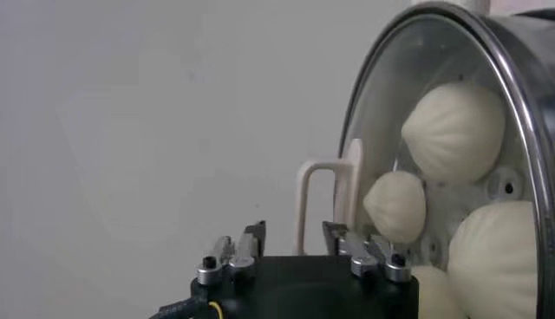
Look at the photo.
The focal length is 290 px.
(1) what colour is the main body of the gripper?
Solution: Black
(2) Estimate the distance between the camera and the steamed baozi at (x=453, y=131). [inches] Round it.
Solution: 8
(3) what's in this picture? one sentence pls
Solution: A black robot gripper is in front of a round metal steamer with a clear cover and pale buns inside.
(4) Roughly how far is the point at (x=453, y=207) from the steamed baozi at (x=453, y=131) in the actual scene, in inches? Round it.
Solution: 3
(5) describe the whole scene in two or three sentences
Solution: A round, metal-rimmed steamer with a clear cover sits on the right, with several pale pleated buns inside and a white handle on the front. A black gripper with two metallic jaws reaches in from the bottom edge. The left side is mostly a plain, light grey surface.
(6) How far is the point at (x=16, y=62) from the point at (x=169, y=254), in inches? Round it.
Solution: 17
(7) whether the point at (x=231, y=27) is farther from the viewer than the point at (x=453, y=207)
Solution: Yes.
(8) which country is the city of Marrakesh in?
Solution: Marrakesh is in Morocco.
